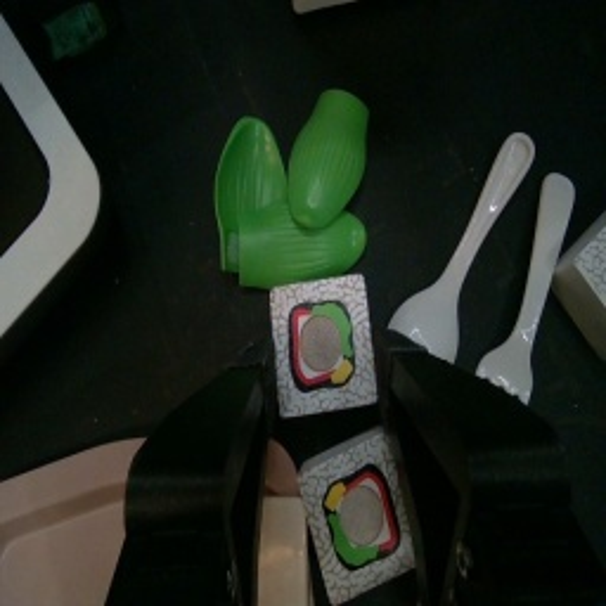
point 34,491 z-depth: 14.4 cm.
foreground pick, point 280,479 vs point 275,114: Point 280,479.
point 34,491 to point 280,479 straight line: 9.7 cm.
